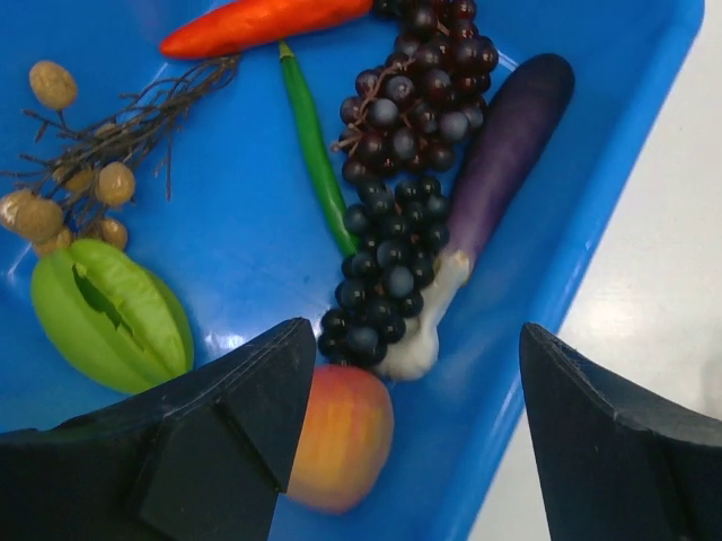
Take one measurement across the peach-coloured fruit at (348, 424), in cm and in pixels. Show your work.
True size ≈ 7.1 cm
Endpoints: (328, 512), (361, 370)
Size in pixels = √((361 - 328)² + (512 - 370)²) = 146 px
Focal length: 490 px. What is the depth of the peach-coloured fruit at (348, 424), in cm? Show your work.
Distance = focal length · true size / size in pixels = 490 · 7.1 / 146 = 23.8 cm
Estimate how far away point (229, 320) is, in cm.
30.9
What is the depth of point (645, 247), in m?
0.392
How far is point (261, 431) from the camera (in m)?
0.107
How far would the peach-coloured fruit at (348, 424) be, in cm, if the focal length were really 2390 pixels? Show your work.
Distance = focal length · true size / size in pixels = 2390 · 7.1 / 146 = 116.2 cm
